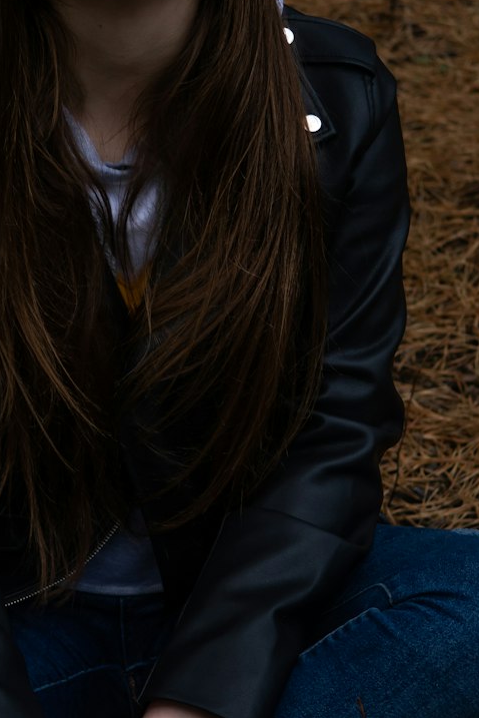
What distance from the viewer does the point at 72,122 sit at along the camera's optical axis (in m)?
1.90

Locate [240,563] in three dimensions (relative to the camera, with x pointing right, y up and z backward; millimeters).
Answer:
(1, -239, -1777)

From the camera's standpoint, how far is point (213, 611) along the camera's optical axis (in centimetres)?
174

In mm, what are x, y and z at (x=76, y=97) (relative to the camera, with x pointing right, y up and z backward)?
(-207, 333, -1895)

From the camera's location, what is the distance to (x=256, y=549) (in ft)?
5.86

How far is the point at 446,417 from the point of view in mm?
2613

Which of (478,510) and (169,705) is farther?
(478,510)

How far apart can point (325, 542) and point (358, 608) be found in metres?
0.12

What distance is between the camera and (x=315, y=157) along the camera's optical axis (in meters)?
1.90

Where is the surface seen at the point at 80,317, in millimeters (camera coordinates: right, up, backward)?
(-194, 51, -1838)

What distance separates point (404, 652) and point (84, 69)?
0.82 metres

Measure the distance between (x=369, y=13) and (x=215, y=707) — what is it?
223 centimetres

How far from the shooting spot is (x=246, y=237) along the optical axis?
1.84 meters

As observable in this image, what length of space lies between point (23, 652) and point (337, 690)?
0.41 metres

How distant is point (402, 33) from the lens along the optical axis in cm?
349

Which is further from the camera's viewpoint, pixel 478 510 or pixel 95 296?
pixel 478 510

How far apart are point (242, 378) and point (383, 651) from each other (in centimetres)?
36

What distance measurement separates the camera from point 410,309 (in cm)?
284

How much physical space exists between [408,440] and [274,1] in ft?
3.08

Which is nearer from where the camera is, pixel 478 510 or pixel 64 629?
pixel 64 629

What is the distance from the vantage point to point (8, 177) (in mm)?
1812

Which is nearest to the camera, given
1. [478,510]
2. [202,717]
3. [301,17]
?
[202,717]

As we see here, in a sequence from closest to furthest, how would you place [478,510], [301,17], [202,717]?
1. [202,717]
2. [301,17]
3. [478,510]
